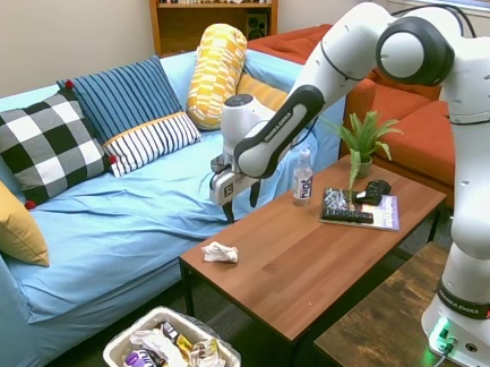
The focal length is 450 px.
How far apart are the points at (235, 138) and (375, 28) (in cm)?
40.1
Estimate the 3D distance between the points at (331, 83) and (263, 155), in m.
0.201
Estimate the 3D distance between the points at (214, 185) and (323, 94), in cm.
36.9
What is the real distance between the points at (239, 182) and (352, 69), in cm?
43.9
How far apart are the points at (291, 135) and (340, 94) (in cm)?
12.1
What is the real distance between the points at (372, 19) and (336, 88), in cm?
13.6
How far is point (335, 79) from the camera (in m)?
0.831
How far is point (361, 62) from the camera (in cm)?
79.6
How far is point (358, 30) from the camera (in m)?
0.764
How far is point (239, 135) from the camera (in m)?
1.027
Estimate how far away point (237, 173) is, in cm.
111.0
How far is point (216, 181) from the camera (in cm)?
108.1
